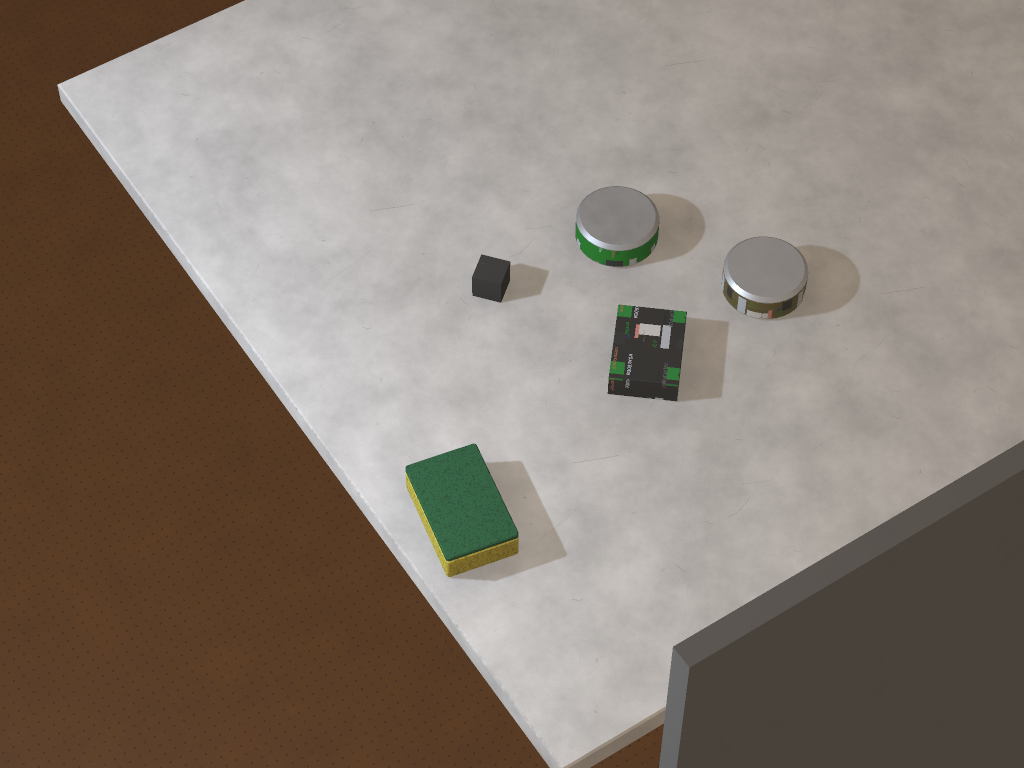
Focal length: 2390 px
| the box at x=647, y=352 depth (from camera) (feet) | 7.7 |
| grip width for the can at x=617, y=226 (feet) | 0.3 |
| length estimate for the sponge at x=462, y=510 (feet) | 0.4 |
| the box at x=647, y=352 width (real) (feet) | 0.2 |
| Euclidean the box at x=647, y=352–the can at x=617, y=226 (feet) | 0.5 |
